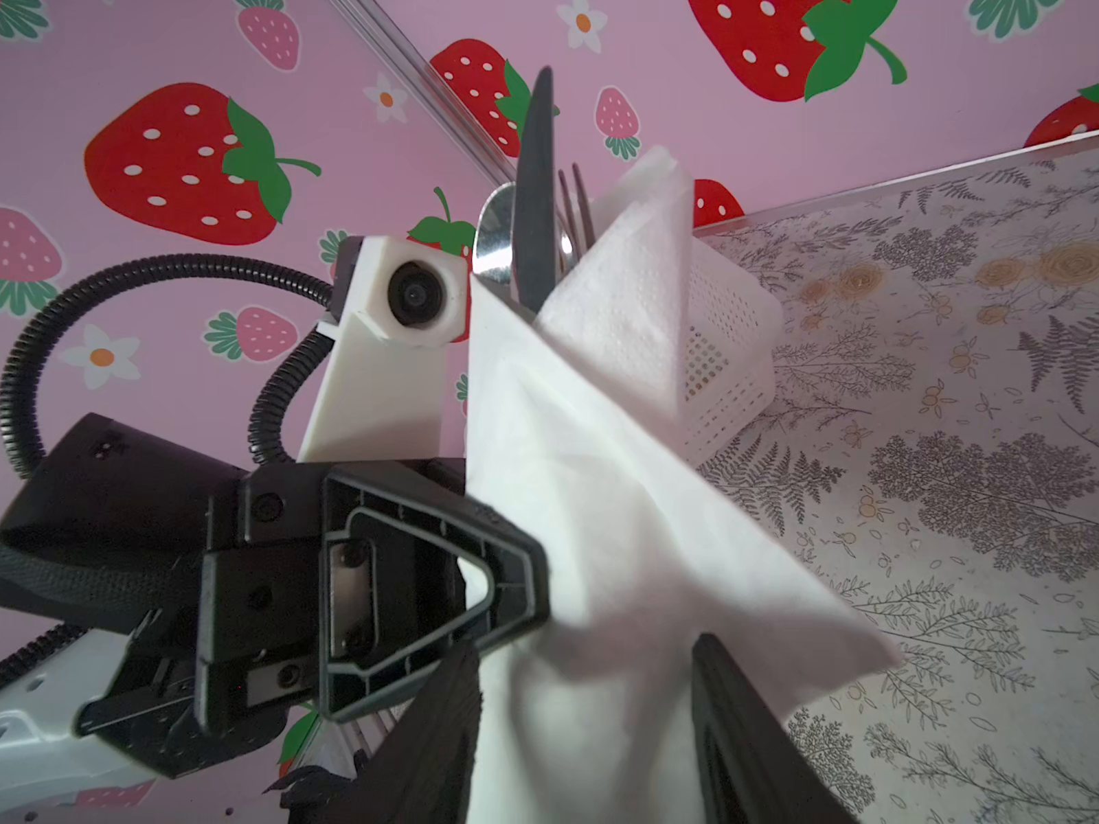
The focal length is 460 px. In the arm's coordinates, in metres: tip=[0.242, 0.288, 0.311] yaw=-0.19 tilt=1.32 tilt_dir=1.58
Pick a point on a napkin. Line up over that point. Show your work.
Napkin: pixel (663, 568)
Where the gripper would land: (580, 666)
Gap right in the picture ~ 0.021 m
Gap up in the picture ~ 0.013 m
Picture right, in the arm's axes = (cos(yaw), sin(yaw)) = (cos(-0.19), sin(-0.19)) = (0.982, -0.189)
Picture up, in the arm's axes = (-sin(yaw), cos(yaw)) = (0.189, 0.982)
Move = gap right * picture right + gap up * picture up = 0.021 * (0.982, -0.189) + 0.013 * (0.189, 0.982) = (0.023, 0.009) m
Goal = tip + move = (0.242, 0.288) + (0.023, 0.009) = (0.265, 0.297) m
Length of the move = sqrt(0.023**2 + 0.009**2) = 0.025 m
Lined up to begin with (within 0.02 m)? 0.025 >= 0.02, so no
